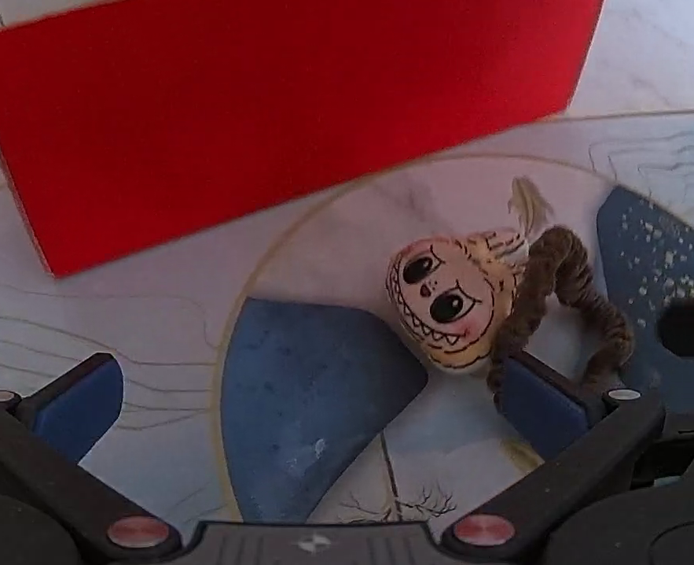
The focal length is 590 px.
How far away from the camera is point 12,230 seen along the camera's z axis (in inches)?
8.95

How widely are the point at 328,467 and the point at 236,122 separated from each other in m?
0.121

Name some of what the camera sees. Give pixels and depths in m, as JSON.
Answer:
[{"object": "brown scrunchie", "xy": [563, 299], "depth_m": 0.205}, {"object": "printed table mat", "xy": [310, 425], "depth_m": 0.188}, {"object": "red box", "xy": [286, 103], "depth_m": 0.203}]

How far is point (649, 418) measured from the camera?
0.085 metres

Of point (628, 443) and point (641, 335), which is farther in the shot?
point (641, 335)

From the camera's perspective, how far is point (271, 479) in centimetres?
17.5

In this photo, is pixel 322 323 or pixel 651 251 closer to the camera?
pixel 322 323

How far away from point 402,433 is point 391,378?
2.1 centimetres

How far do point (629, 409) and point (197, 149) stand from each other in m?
0.164

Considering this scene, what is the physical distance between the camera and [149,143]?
18.7 centimetres

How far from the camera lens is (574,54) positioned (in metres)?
0.271

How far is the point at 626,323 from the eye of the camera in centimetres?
20.4

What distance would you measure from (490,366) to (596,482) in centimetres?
13.1

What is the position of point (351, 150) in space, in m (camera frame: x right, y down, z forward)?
(0.002, -0.055, 0.243)

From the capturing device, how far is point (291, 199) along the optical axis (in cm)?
25.0

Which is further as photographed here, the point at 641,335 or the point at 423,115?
the point at 423,115

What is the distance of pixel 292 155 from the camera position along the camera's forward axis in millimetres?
227

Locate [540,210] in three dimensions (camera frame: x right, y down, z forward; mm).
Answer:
(89, -31, 258)
